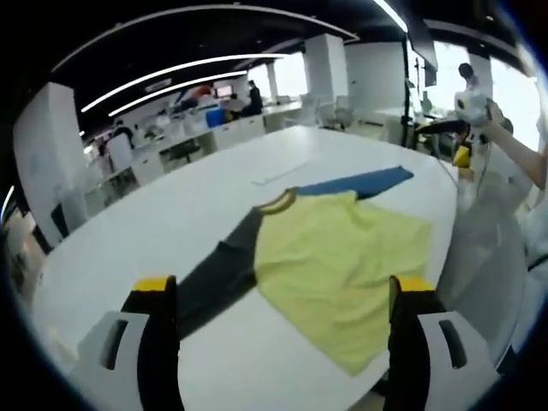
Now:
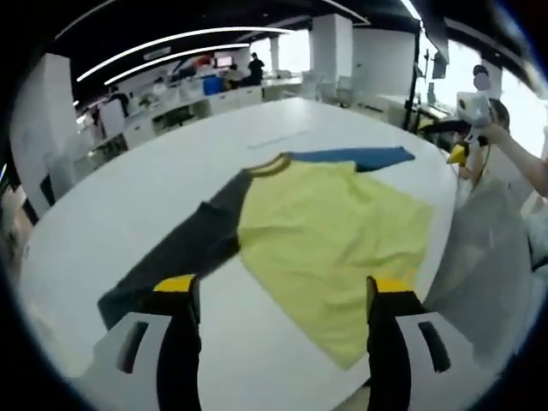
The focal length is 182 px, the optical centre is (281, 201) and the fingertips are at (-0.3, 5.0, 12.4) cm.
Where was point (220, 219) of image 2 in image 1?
[237, 256]
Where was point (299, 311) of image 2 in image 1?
[312, 331]
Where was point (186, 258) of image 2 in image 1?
[208, 293]
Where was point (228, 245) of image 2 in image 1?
[246, 280]
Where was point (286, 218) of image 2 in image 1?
[294, 252]
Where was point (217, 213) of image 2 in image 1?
[233, 251]
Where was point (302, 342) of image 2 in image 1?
[317, 355]
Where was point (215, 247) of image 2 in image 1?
[236, 282]
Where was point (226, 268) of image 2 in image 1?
[245, 300]
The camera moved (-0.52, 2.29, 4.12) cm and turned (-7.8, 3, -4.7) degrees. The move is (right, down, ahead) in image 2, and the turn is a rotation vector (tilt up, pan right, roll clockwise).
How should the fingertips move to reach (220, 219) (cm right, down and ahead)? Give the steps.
In image 1: (237, 256)
Lens distortion: small
Without the rotation = (237, 256) rotated by (7.8, -3, 4.7) degrees = (225, 226)
Parallax in y = 226 − 219 = 7 px, too small to triangulate
Depth ≈ 32.1 cm
Right of the camera ≈ -11.2 cm
Down from the camera ≈ 3.4 cm
Offset = (right, down, depth) − fingertips = (-11.2, 3.4, 32.1) − (-0.3, 5.0, 12.4) = (-10.9, -1.6, 19.7) cm
Between the fingers? no
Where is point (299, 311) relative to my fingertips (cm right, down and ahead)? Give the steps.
In image 1: (312, 331)
Lens distortion: too large to triangulate
Depth ≈ 19.7 cm
Right of the camera ≈ 2.2 cm
Down from the camera ≈ 13.8 cm
Offset = (right, down, depth) − fingertips = (2.2, 13.8, 19.7) − (-0.3, 5.0, 12.4) = (2.5, 8.8, 7.3) cm
Between the fingers? no
